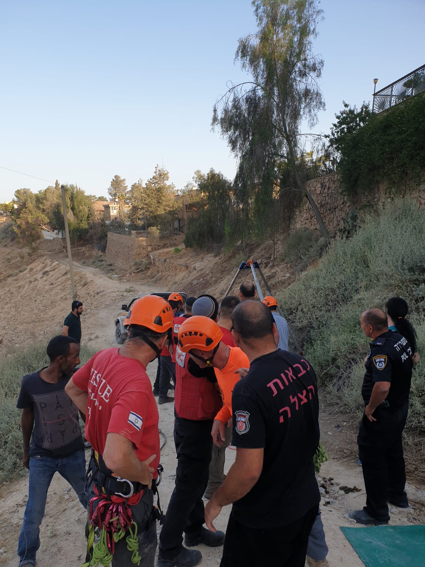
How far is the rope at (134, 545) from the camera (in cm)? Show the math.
Opposite edges: (131, 520), (137, 565)
Actual size ≈ 22.9 cm
Size in pixels = √((137 - 131)² + (565 - 520)²) = 45 px
Focal length ≈ 360 px
Depth = focal length × actual size / size in pixels = 360 × 22.9 / 45 = 183.2 cm
